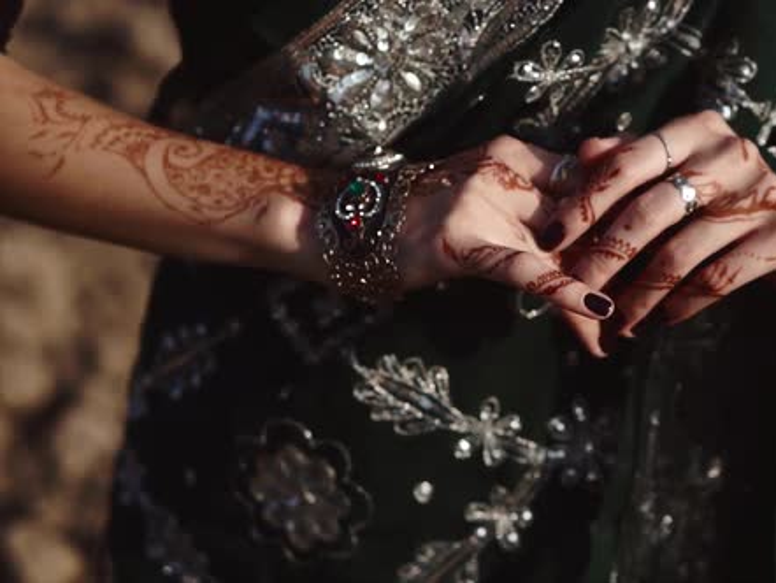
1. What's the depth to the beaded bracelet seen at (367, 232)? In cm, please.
99.4 centimeters
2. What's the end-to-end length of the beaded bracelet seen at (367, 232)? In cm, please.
6.0 centimeters
